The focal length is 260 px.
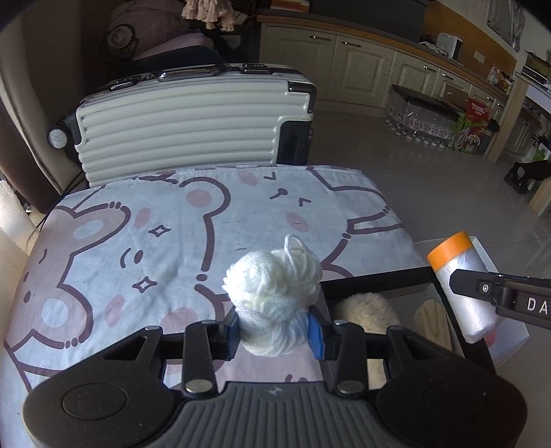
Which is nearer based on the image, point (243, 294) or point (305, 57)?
point (243, 294)

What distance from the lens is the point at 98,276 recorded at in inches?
12.45

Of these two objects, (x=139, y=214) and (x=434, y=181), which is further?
(x=434, y=181)

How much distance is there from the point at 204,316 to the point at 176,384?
0.299 feet

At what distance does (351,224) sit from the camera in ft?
1.375

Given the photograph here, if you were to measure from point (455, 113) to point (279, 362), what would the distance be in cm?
151.6

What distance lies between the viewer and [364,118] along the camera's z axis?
1244 millimetres

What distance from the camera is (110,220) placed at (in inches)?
15.27

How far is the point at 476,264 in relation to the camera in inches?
5.97

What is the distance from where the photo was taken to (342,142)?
1.007 m

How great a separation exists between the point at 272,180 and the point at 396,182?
0.604 meters

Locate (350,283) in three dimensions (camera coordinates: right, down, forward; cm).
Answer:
(8.2, 3.4, 27.0)

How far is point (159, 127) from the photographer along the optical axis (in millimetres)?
394

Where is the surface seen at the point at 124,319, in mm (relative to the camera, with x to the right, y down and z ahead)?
(-191, 86, 281)

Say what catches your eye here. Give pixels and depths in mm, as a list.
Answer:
- black open-topped rectangular box (375, 277): 277 mm
- bear-print cloth-covered table (172, 220): 395 mm

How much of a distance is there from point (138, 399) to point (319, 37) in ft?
4.498

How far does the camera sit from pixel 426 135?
111.3 centimetres
